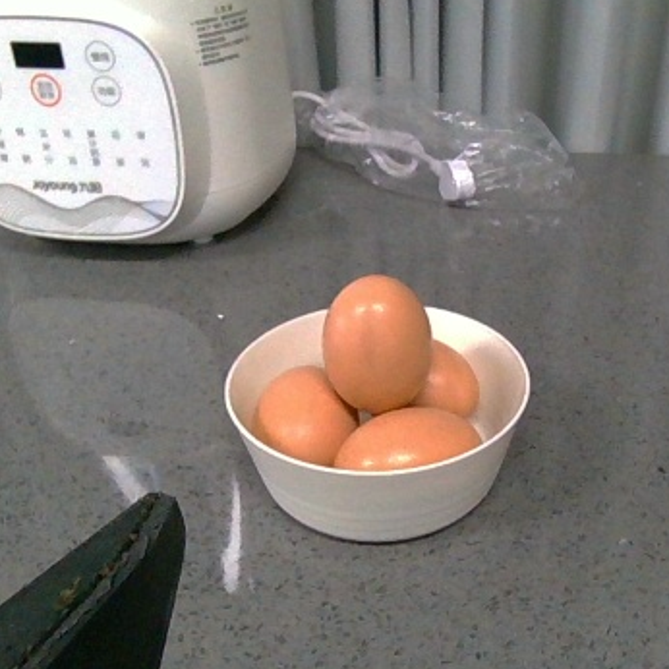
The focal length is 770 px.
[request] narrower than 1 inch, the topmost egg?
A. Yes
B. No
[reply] B
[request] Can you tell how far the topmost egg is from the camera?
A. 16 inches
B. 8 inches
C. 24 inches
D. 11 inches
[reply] D
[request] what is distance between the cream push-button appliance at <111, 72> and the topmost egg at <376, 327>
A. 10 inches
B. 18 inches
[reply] A
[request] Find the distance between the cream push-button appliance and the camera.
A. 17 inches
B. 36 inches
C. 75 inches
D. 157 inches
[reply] A
